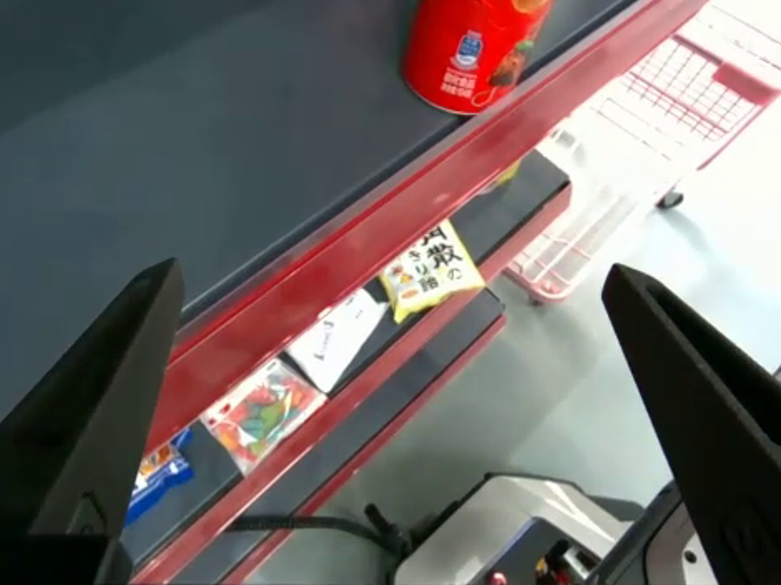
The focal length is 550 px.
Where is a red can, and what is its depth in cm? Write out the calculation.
Position in the image: (474, 35)
Endpoints: (406, 55), (527, 55)
Size in pixels = 527 − 406 = 121 px
Real size ≈ 6.2 cm
Depth = focal length × real size / size in pixels = 550 × 6.2 / 121 = 28.2 cm
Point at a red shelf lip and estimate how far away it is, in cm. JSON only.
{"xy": [477, 346], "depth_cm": 112.2}
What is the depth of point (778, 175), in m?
1.61
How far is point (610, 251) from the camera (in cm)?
137.8
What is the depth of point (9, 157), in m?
0.26
